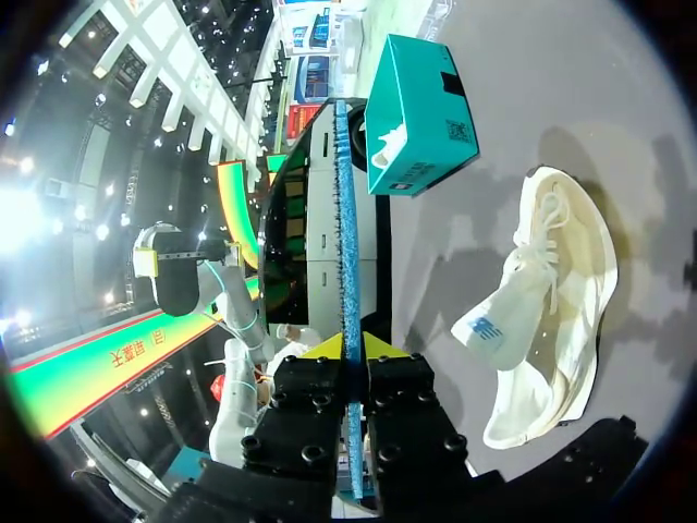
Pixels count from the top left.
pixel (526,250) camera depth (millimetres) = 159
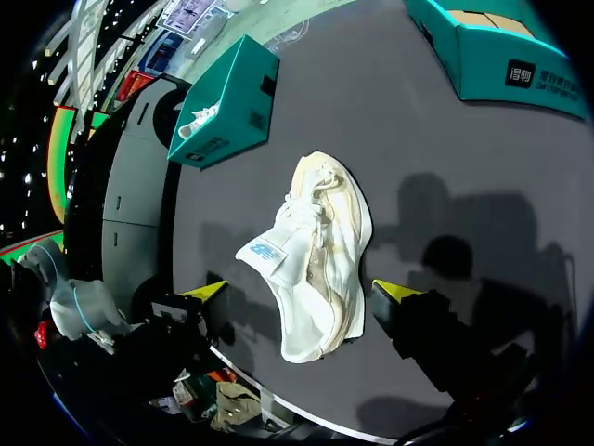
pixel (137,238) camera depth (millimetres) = 1714
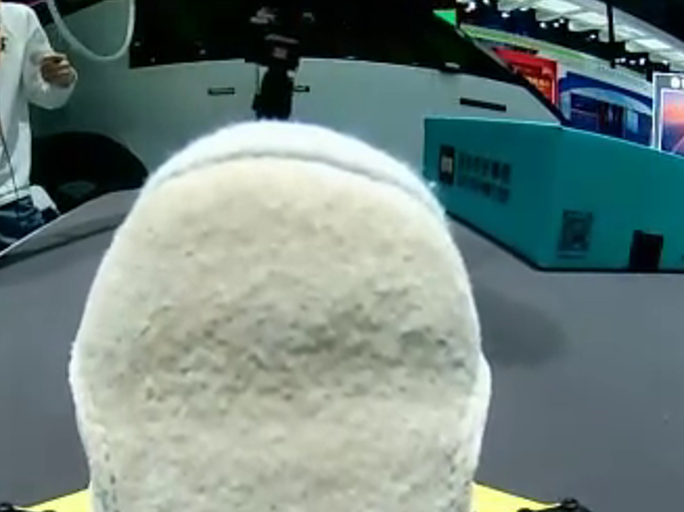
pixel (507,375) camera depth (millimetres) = 226
